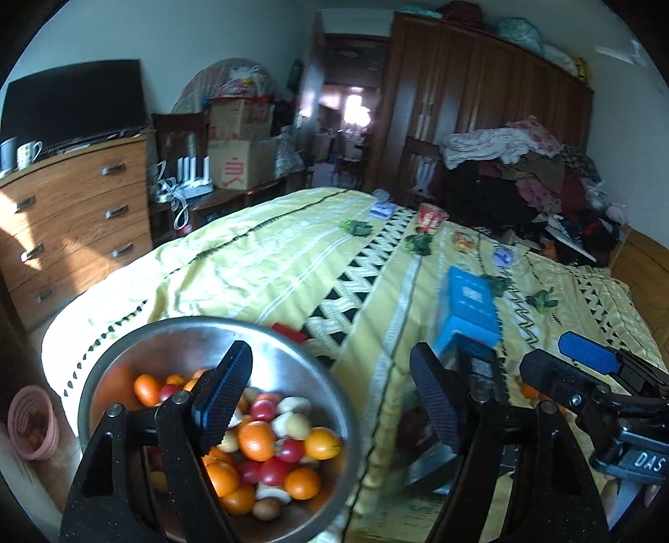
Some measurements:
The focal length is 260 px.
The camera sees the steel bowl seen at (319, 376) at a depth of 28.7 cm.
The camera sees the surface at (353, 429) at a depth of 23.1 cm.
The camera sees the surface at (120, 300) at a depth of 35.5 cm.
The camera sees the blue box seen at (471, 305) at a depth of 33.2 cm.
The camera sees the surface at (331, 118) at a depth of 464.7 cm.
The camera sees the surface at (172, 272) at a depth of 44.5 cm.
